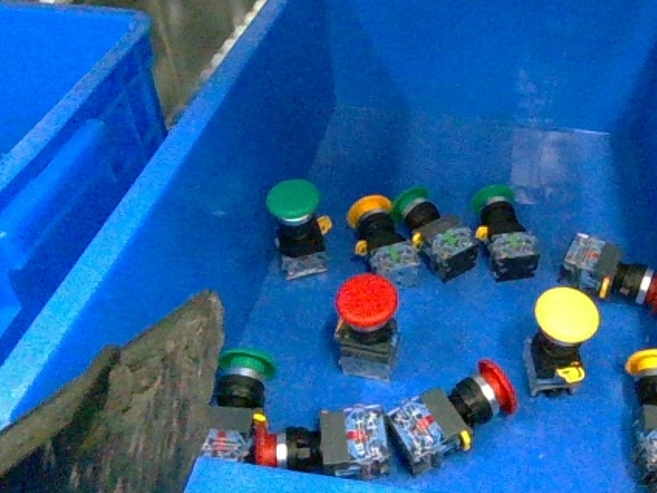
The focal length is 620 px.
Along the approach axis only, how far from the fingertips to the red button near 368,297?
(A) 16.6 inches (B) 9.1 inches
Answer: B
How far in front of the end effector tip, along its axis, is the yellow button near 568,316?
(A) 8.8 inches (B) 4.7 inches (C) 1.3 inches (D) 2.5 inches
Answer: A
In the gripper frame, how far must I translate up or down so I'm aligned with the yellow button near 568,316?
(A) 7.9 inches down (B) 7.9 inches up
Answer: A
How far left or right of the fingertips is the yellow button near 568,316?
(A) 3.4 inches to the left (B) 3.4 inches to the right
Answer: B
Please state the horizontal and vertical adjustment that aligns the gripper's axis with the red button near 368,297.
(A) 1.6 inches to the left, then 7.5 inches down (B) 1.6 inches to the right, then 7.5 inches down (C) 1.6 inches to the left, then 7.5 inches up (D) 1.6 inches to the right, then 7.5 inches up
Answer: A
